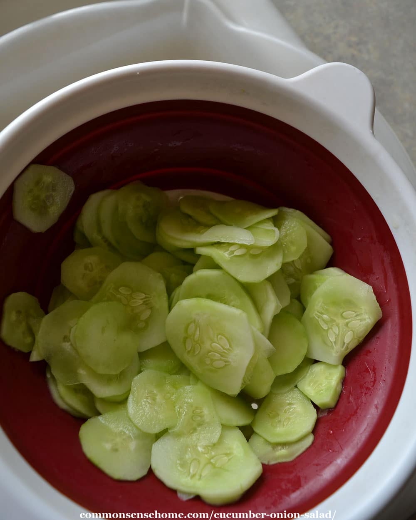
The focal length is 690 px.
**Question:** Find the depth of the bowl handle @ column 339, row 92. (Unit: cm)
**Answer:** 35.0 cm

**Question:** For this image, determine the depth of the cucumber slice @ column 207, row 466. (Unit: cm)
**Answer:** 35.7 cm

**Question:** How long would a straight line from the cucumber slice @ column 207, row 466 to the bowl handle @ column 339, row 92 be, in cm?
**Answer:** 20.3 cm

